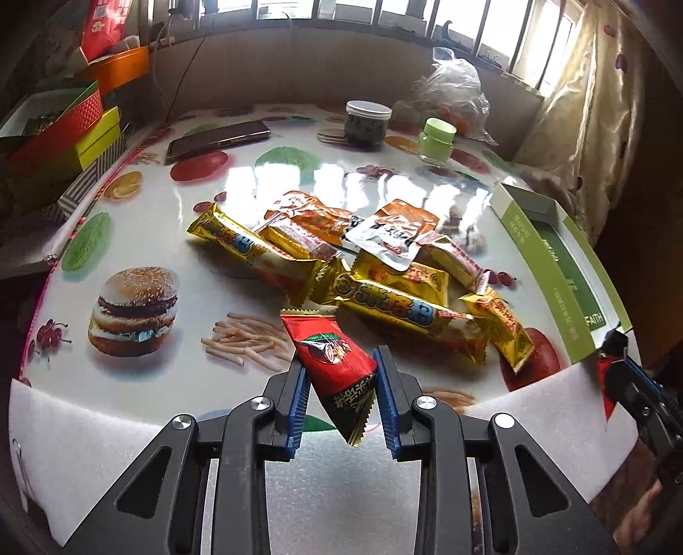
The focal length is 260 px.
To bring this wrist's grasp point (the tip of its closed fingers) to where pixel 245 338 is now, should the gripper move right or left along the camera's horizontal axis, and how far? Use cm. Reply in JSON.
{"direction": "left", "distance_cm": 6.4}

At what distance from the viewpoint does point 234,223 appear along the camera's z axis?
0.198m

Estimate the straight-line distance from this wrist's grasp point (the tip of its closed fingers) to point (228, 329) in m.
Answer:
0.086

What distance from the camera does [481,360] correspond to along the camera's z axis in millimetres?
166

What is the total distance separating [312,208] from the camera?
0.240m

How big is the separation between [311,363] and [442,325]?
104 millimetres

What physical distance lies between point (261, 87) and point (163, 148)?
29.4 cm

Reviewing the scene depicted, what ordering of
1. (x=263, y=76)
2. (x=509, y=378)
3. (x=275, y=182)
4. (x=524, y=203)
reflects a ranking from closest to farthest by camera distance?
1. (x=509, y=378)
2. (x=275, y=182)
3. (x=524, y=203)
4. (x=263, y=76)

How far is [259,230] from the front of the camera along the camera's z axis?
21.1 centimetres

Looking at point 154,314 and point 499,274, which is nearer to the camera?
point 154,314

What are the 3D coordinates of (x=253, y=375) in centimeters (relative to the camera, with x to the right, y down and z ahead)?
(-5.4, 5.6, 15.4)

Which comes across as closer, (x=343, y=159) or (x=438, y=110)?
(x=343, y=159)

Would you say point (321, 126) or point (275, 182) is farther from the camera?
point (321, 126)

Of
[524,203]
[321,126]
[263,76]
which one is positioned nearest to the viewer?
[524,203]

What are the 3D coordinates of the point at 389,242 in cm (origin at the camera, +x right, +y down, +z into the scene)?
(4.0, -3.6, 20.6)

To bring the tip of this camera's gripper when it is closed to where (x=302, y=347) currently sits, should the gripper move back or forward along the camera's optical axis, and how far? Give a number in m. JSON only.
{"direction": "back", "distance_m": 0.026}

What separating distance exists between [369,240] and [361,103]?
0.958ft

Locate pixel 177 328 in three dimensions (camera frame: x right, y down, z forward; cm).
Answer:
(-11.7, 3.0, 16.3)

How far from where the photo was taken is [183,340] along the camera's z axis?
159 millimetres

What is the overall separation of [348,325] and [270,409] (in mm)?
111

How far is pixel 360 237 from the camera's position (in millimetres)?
204

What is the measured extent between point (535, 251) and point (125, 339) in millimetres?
403

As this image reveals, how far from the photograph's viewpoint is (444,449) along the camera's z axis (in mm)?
57

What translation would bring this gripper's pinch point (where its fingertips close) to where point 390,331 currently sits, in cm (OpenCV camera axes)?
(3.7, -0.3, 5.4)

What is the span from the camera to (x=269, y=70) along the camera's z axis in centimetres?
43.2

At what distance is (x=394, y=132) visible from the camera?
16.86 inches

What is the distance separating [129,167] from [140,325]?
31.3 cm
